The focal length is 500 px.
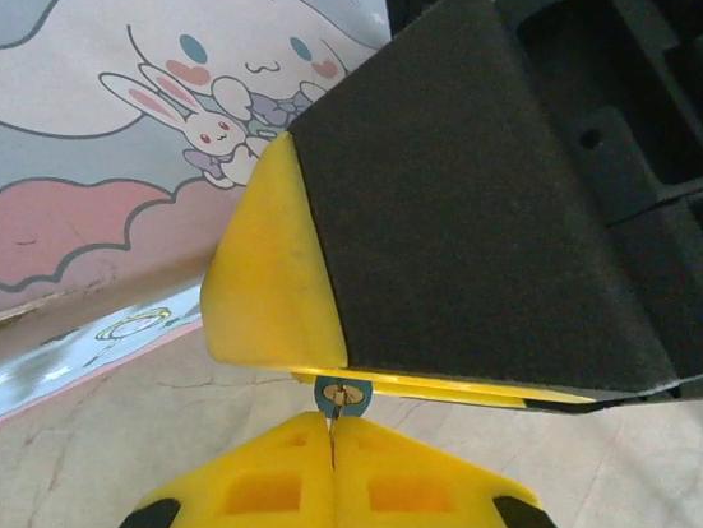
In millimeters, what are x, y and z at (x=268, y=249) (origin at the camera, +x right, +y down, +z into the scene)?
(-12, -2, 72)

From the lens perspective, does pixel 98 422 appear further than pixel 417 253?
Yes

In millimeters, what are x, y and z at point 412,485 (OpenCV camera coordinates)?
(9, 32, 73)

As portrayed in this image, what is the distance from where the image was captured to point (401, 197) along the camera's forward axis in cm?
6.4

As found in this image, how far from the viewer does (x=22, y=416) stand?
0.12 metres

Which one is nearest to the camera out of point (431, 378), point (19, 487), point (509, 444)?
point (431, 378)

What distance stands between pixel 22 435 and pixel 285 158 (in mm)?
101

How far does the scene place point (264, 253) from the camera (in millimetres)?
72

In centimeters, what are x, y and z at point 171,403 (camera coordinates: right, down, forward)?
(-5.2, 4.0, 14.2)

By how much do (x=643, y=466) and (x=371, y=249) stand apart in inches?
11.04

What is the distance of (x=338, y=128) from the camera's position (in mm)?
68

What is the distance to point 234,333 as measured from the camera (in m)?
0.08

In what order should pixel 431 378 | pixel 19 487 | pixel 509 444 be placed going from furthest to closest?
pixel 509 444, pixel 19 487, pixel 431 378

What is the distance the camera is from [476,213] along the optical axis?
0.06 m

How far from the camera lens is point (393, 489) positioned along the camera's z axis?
0.07 m

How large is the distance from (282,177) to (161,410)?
0.10m

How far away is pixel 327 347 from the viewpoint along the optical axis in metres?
0.06

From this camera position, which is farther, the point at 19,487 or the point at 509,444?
the point at 509,444

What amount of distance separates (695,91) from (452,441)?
0.16 m

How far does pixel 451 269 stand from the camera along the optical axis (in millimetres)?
60

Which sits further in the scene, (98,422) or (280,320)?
(98,422)

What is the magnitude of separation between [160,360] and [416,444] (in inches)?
3.68
